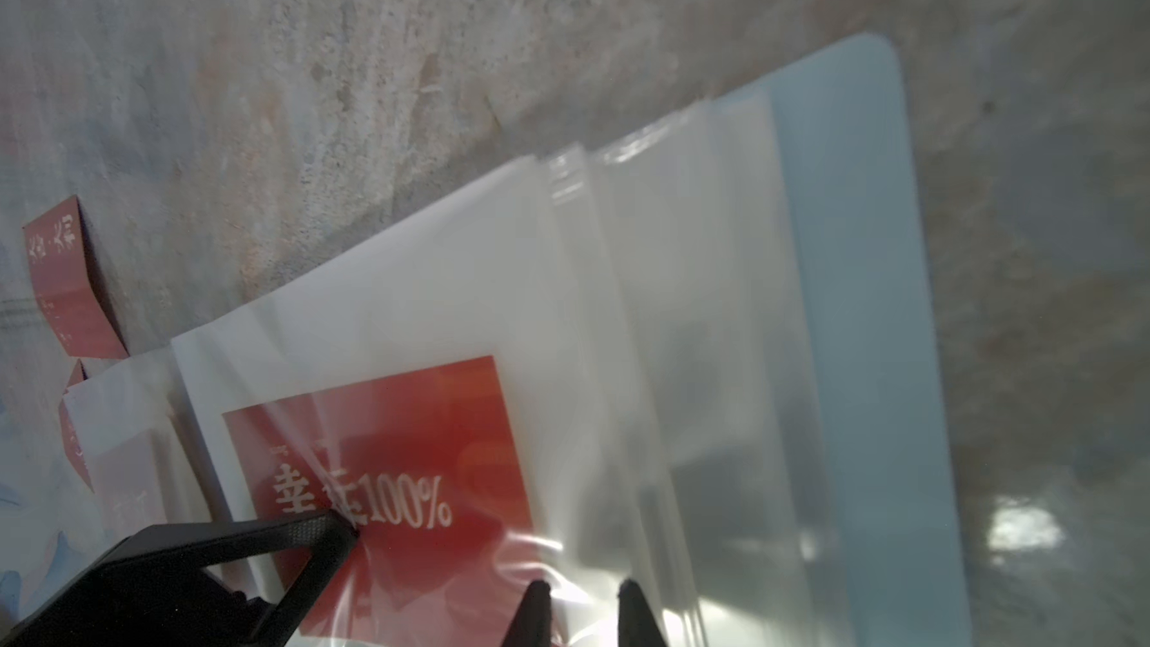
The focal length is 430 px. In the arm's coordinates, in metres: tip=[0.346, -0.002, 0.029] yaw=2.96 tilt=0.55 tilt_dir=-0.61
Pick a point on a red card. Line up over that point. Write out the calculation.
Red card: at (92, 344)
Spot straight below the gripper: (622, 564)
Gap right in the image: about -0.407 m
Gap up in the image: about 0.003 m
Image right, in the arm's axes = (cos(yaw), sin(yaw)) = (cos(2.96), sin(2.96)) = (-0.984, 0.181)
Image up, in the arm's axes = (-sin(yaw), cos(yaw)) = (-0.181, -0.984)
Move = gap right * image right + gap up * image up = -0.407 * (-0.984, 0.181) + 0.003 * (-0.181, -0.984) = (0.400, -0.077) m
Target = tip + move = (0.346, -0.002) + (0.400, -0.077) = (0.746, -0.079) m
Distance to move = sqrt(0.400^2 + (-0.077)^2) = 0.407 m
Lined up already (within 0.02 m)? 0.407 >= 0.02, so no
